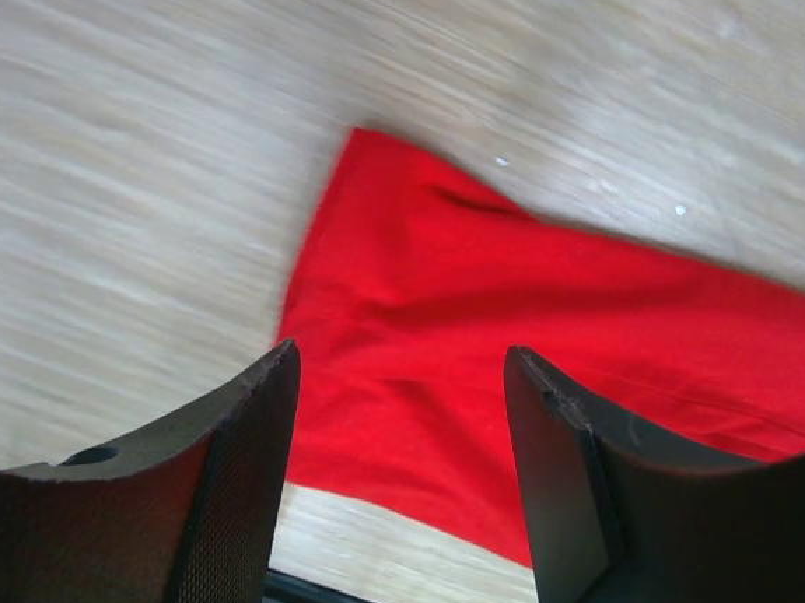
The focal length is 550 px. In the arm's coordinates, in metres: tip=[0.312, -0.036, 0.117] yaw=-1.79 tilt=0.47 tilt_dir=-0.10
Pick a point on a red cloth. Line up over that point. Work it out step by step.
Red cloth: at (424, 274)
Going straight down, the gripper lands at: (422, 231)
Error right in the image ~ 0.001 m
Error up in the image ~ -0.022 m
Image right, in the arm's axes = (cos(yaw), sin(yaw)) = (cos(-1.79), sin(-1.79)) = (-0.217, -0.976)
Image up, in the arm's axes = (-sin(yaw), cos(yaw)) = (0.976, -0.217)
Move = error right * image right + error up * image up = 0.001 * (-0.217, -0.976) + (-0.022) * (0.976, -0.217) = (-0.022, 0.004) m
Target = tip + move = (0.312, -0.036) + (-0.022, 0.004) = (0.290, -0.032) m
Distance to move = sqrt((-0.022)**2 + 0.004**2) = 0.022 m
Lined up already (within 0.02 m)? 0.022 >= 0.02, so no
